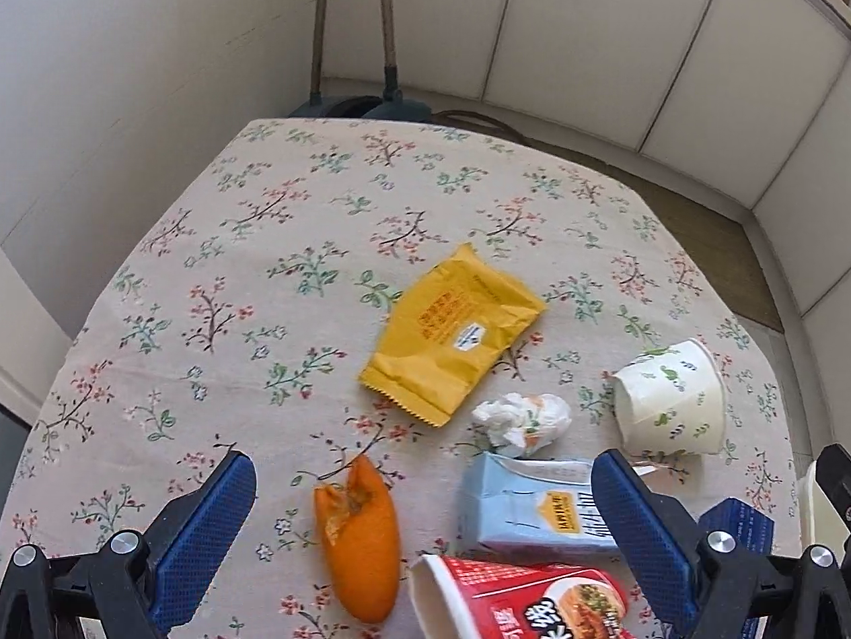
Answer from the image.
If a divider were set up midway between the mustard-yellow packet at <450, 328> and the white cup, which compartment would the white cup end up in, from the camera's view: right or left?
right
Hooking the white cup and towing it leftward across the picture would take it which way, toward the centre or away from the centre?
toward the centre
